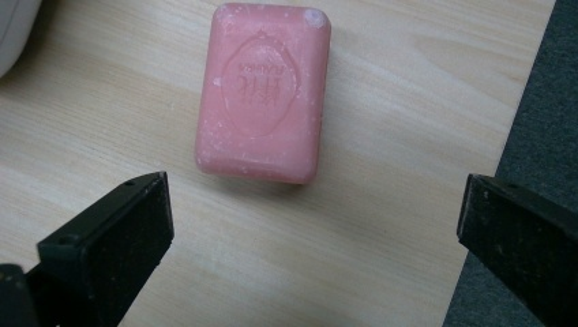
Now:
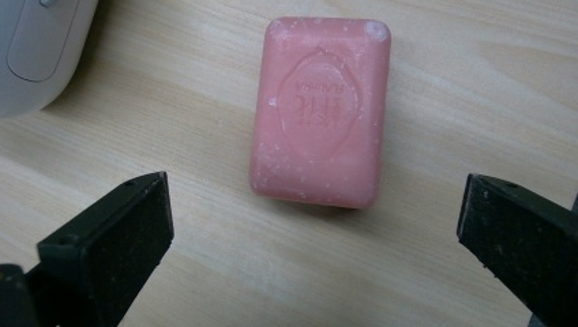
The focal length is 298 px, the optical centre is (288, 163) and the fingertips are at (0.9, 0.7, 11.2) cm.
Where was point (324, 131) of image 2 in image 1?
[265, 109]
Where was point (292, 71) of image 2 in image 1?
[236, 53]
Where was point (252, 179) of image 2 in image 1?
[197, 155]
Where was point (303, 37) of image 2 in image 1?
[246, 21]
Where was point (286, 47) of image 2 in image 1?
[231, 30]
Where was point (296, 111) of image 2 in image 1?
[239, 90]
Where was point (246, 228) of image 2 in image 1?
[195, 208]
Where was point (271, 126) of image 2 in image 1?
[216, 104]
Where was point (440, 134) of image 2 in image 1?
[379, 118]
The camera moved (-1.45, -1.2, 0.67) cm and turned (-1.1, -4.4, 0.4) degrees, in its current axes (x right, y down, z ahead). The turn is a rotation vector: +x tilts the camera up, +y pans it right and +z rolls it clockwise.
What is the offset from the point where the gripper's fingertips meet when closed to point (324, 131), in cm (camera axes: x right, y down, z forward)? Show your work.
Same point in image 1: (265, 109)
Lens distortion: small
Without the rotation = (265, 109) rotated by (1.1, 4.4, -0.4) degrees = (287, 103)
Parallax in x = 287 - 324 = -37 px
Pixels from centre = 287 - 288 = -1 px
Depth = (focal length * move right - pixels from centre * move ahead) / parallax = (298 * (-1.45) - (-1) * 0.67) / (-37) = (-432.1 - (-0.67)) / (-37) = -431.43 / (-37) = 11.7 cm
Right of the camera = (x - centre x) * depth / focal length = (324 - 288) * 11.7 / 298 = 1.4 cm
Down from the camera = (y - centre y) * depth / focal length = (131 - 163) * 11.7 / 298 = -1.3 cm
From the fingertips = (right, down, depth) - fingertips = (1.4, -1.3, 11.7) - (0.9, 0.7, 11.2) = (0.5, -2.0, 0.5) cm
If I closed now, would that point be between the fingertips? maybe
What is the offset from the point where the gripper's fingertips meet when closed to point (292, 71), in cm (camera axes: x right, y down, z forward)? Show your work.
Same point in image 1: (236, 53)
Lens distortion: small
Without the rotation = (236, 53) rotated by (1.1, 4.4, -0.4) degrees = (258, 48)
Parallax in x = 258 - 292 = -34 px
Pixels from centre = 258 - 288 = -30 px
Depth = (focal length * move right - pixels from centre * move ahead) / parallax = (298 * (-1.45) - (-30) * 0.67) / (-34) = (-432.1 - (-20.1)) / (-34) = -412 / (-34) = 12.1 cm
Right of the camera = (x - centre x) * depth / focal length = (292 - 288) * 12.1 / 298 = 0.2 cm
Down from the camera = (y - centre y) * depth / focal length = (71 - 163) * 12.1 / 298 = -3.7 cm
From the fingertips = (right, down, depth) - fingertips = (0.2, -3.7, 12.1) - (0.9, 0.7, 11.2) = (-0.7, -4.4, 0.9) cm
If I closed now, would that point be between the fingertips? no
